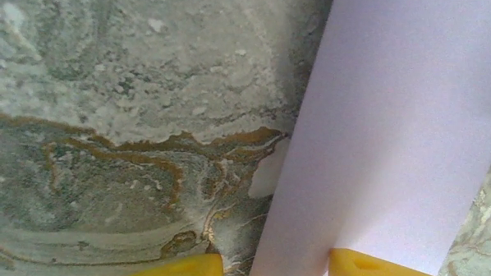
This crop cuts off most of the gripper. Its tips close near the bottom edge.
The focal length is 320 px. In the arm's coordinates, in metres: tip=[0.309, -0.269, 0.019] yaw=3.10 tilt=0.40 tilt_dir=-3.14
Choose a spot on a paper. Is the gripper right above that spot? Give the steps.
Paper: pixel (416, 89)
Going straight down, the gripper lands at: (266, 258)
Offset right in the image ≈ 0.044 m
Offset up in the image ≈ 0.048 m
Image right, in the arm's axes = (cos(yaw), sin(yaw)) = (cos(3.10), sin(3.10)) = (-0.999, 0.042)
Image up, in the arm's axes = (-sin(yaw), cos(yaw)) = (-0.042, -0.999)
Move = offset right × image right + offset up × image up = 0.044 × (-0.999, 0.042) + 0.048 × (-0.042, -0.999) = (-0.046, -0.046) m
New position = tip + move = (0.309, -0.269) + (-0.046, -0.046) = (0.263, -0.315) m
Length of the move = √((-0.046)² + (-0.046)²) = 0.065 m
Lined up (within 0.02 m)? 0.065 ≥ 0.02, so no
